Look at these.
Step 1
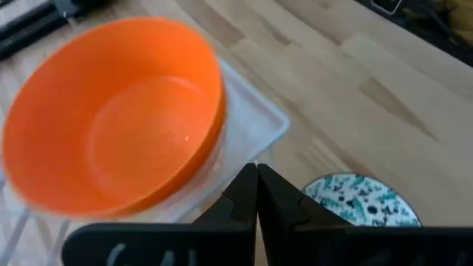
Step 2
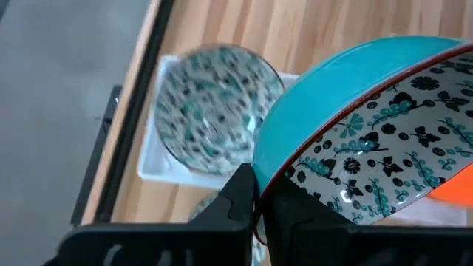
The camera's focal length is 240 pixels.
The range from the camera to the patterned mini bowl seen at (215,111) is 258 millimeters.
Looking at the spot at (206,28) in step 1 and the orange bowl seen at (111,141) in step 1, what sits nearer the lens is the orange bowl seen at (111,141) in step 1.
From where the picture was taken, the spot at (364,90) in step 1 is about 339 millimeters away.
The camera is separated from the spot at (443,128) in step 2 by 127 millimeters.
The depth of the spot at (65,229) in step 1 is 315 millimeters.
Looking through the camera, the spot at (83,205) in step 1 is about 123 millimeters away.
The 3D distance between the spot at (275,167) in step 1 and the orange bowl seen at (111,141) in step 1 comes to 203 millimeters.
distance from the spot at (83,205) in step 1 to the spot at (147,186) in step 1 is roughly 34 millimeters
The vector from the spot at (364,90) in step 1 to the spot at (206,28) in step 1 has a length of 290 millimeters.
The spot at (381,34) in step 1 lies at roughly 375 millimeters from the camera.
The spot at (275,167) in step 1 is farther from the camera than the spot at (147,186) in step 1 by 167 millimeters.
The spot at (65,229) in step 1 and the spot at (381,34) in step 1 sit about 540 millimeters from each other.
